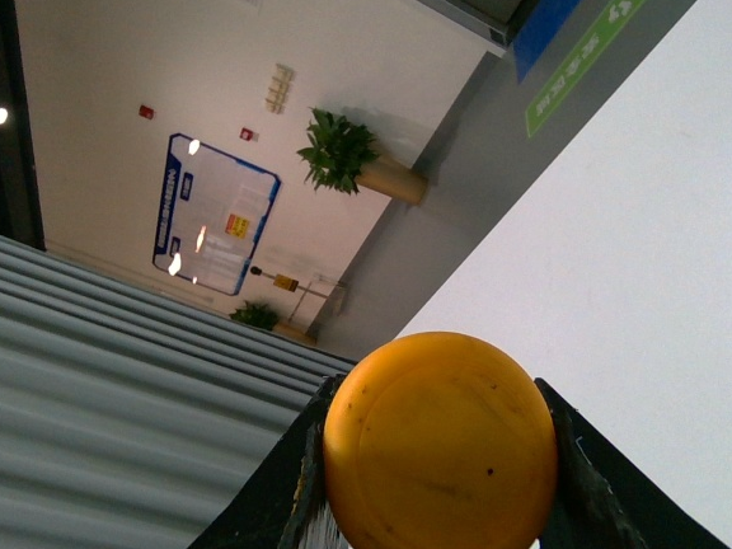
range the yellow button at [439, 453] to the spot at pixel [445, 372] = 0.5 inches
line length the spot at pixel [583, 320] to the spot at pixel [726, 470] = 6.6 inches
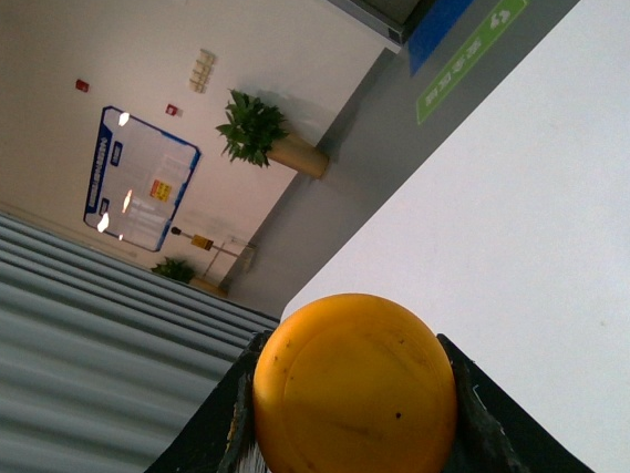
range the yellow button at [354, 412] to the table at [568, 201] = 13.4 inches
line length the spot at pixel [561, 377] to the spot at pixel [441, 310] = 6.0 inches
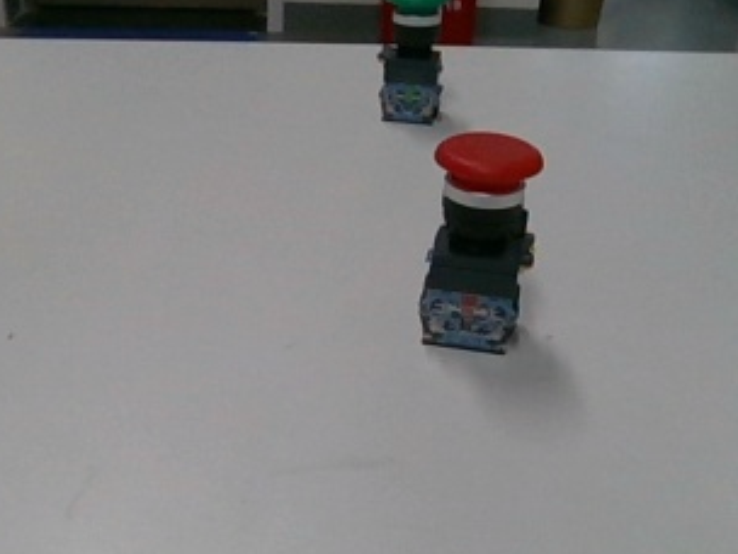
range the red-capped button at [484, 239] to the spot at pixel [469, 93] = 12.9 inches
line length the spot at pixel [275, 509] to the spot at pixel [724, 246] = 11.1 inches
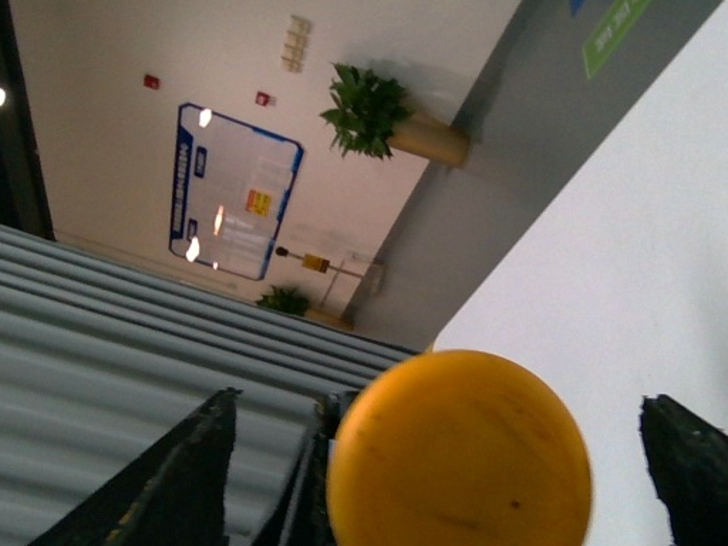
range the round yellow-orange cap at [457, 479] to the spot at pixel [159, 486] = 1.5 inches
line length the spot at pixel [704, 87] to the spot at pixel [636, 360] = 8.5 inches
